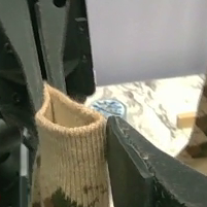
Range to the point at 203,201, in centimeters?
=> The z-distance from the camera to the point at 203,201 is 7.4cm.
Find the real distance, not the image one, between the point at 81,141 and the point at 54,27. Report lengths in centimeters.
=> A straight line from the point at 81,141 to the point at 54,27 would be 8.9cm long.
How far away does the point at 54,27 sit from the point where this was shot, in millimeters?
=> Looking through the camera, the point at 54,27 is about 204mm away.
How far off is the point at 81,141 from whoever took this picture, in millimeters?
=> The estimated depth of the point at 81,141 from the camera is 135mm.
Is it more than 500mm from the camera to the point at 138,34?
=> yes
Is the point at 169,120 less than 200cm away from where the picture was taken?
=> yes
